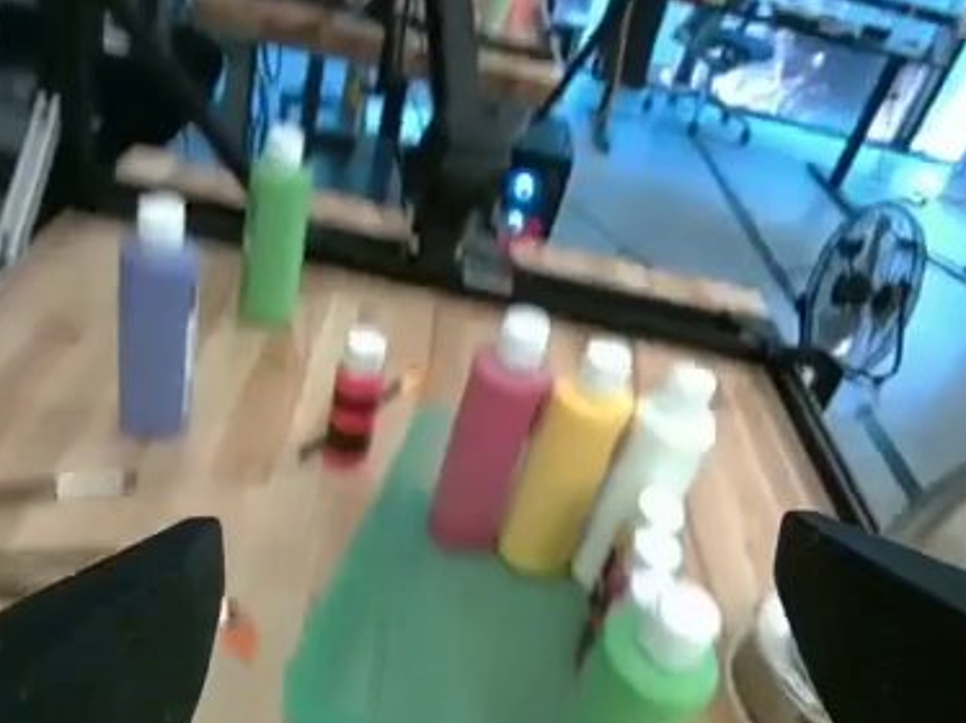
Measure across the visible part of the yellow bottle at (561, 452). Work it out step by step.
Physical span ≈ 4.6 cm
Opposite edges: (533, 441), (605, 471)
Span in pixels = √((605 - 533)² + (471 - 441)²) = 78 px
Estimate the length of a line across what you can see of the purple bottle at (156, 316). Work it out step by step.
Physical span ≈ 4.8 cm
Opposite edges: (120, 316), (197, 316)
Span in pixels = 197 - 120 = 77 px
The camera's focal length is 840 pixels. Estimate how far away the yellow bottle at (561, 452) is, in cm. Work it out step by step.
Depth = focal length · physical span / span in pixels = 840 · 4.6 / 78 = 49.5 cm
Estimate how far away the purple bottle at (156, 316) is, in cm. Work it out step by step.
Depth = focal length · physical span / span in pixels = 840 · 4.8 / 77 = 52.4 cm
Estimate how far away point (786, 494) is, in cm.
69.8
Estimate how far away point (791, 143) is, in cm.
502.3
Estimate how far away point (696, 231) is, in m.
3.655
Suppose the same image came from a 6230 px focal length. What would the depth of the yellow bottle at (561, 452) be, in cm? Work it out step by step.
Depth = focal length · physical span / span in pixels = 6230 · 4.6 / 78 = 367.4 cm
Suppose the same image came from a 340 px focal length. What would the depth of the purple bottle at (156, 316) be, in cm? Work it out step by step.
Depth = focal length · physical span / span in pixels = 340 · 4.8 / 77 = 21.2 cm
